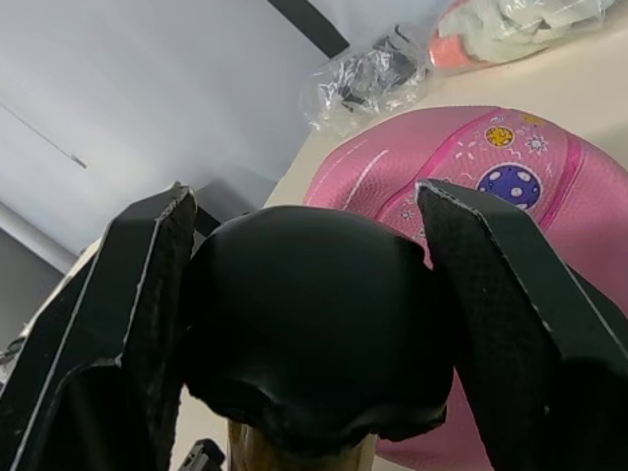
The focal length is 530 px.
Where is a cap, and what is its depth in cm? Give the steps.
Position in the image: (306, 322)
Edge pixels: (187, 322), (453, 342)
Span in the image = sqrt((453 - 187)^2 + (342 - 322)^2) = 267 px
Actual span: about 3.9 cm
Distance = focal length * actual span / span in the image = 530 * 3.9 / 267 = 7.7 cm
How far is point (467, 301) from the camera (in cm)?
7.6
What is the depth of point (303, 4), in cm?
102.1
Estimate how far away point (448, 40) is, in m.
0.574
